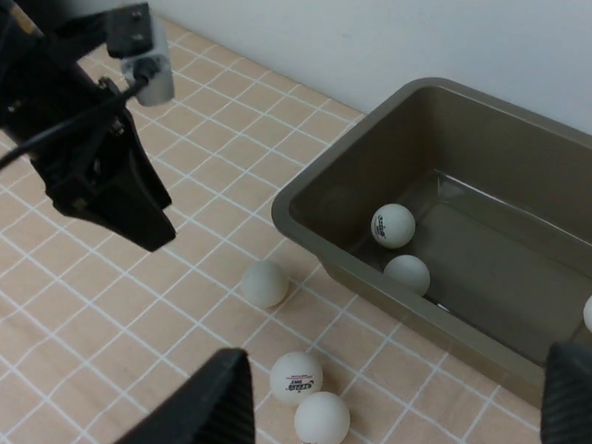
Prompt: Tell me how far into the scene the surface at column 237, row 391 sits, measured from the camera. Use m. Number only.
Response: 0.107

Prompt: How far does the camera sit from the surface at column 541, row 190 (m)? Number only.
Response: 0.588

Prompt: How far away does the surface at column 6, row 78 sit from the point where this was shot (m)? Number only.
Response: 0.383

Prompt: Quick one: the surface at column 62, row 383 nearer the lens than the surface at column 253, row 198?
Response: yes

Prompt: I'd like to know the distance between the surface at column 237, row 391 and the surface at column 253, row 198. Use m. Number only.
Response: 0.575

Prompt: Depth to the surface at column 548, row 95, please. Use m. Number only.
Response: 0.552

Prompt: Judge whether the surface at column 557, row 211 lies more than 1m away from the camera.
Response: no

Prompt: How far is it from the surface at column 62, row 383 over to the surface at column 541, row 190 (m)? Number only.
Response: 0.439

